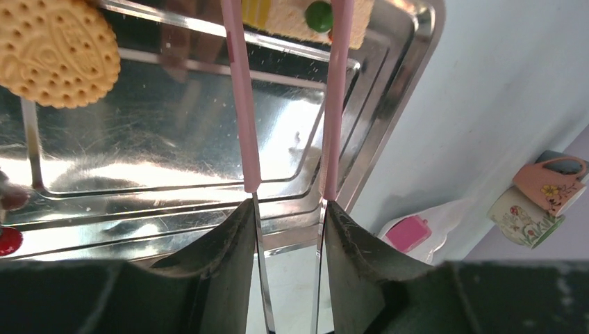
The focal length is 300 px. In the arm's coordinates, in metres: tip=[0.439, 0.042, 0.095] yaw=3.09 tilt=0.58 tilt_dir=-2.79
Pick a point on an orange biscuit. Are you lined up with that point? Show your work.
Orange biscuit: pixel (60, 58)
Spot straight below the gripper: (230, 129)
Error right in the image ≈ -0.072 m
Error up in the image ≈ 0.065 m
Image right, in the arm's axes = (cos(yaw), sin(yaw)) = (cos(3.09), sin(3.09)) = (-0.999, 0.052)
Image up, in the arm's axes = (-sin(yaw), cos(yaw)) = (-0.052, -0.999)
Move = error right × image right + error up × image up = -0.072 × (-0.999, 0.052) + 0.065 × (-0.052, -0.999) = (0.069, -0.069) m
Target = tip + move = (0.439, 0.042) + (0.069, -0.069) = (0.508, -0.027) m
Distance to move = √(0.069² + (-0.069)²) = 0.098 m
Lined up (within 0.02 m)? 0.098 ≥ 0.02, so no
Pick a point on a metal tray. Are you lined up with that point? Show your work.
Metal tray: pixel (128, 161)
Spot straight below the gripper: (230, 129)
Error right in the image ≈ -0.066 m
Error up in the image ≈ -0.002 m
Image right, in the arm's axes = (cos(yaw), sin(yaw)) = (cos(3.09), sin(3.09)) = (-0.999, 0.052)
Image up, in the arm's axes = (-sin(yaw), cos(yaw)) = (-0.052, -0.999)
Move = error right × image right + error up × image up = -0.066 × (-0.999, 0.052) + (-0.002) × (-0.052, -0.999) = (0.066, -0.001) m
Target = tip + move = (0.439, 0.042) + (0.066, -0.001) = (0.505, 0.041) m
Distance to move = √(0.066² + (-0.001)²) = 0.066 m
Lined up (within 0.02 m)? 0.066 ≥ 0.02, so no
